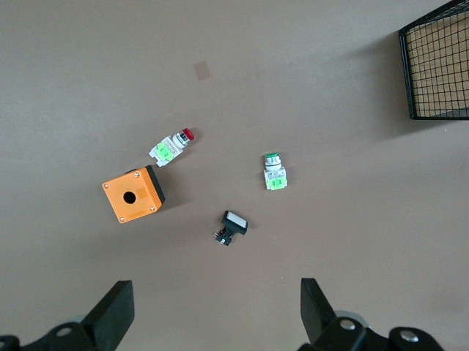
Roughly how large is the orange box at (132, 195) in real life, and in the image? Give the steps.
True span: about 8.8 cm
Edges: (111, 204), (159, 184)
Span in the image = sqrt((159 - 111)^2 + (204 - 184)^2) = 52 px
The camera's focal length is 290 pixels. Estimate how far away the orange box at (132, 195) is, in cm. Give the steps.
Distance from the camera = focal length * true span / span in the image = 290 * 8.8 / 52 = 49.1 cm
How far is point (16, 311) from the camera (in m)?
0.601
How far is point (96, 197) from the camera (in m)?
0.545
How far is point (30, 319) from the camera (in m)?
0.606
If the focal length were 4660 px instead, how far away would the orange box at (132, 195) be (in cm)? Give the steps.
Distance from the camera = focal length * true span / span in the image = 4660 * 8.8 / 52 = 788.6 cm
